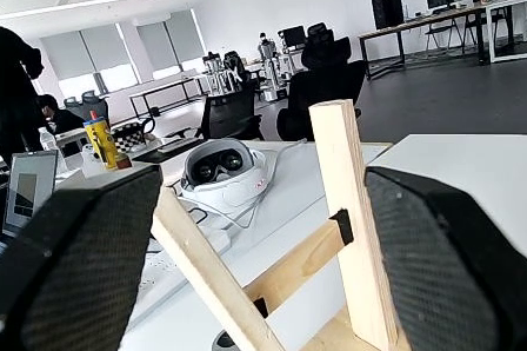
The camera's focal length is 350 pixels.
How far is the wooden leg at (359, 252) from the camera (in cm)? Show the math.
True size ≈ 21.7 cm
Endpoints: (329, 103), (379, 348)
Size in pixels = √((379 − 329)² + (348 − 103)²) = 250 px
Depth = focal length × true size / size in pixels = 350 × 21.7 / 250 = 30.4 cm
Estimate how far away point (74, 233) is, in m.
0.061
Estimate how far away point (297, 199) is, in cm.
68.8
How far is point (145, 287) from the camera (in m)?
0.505
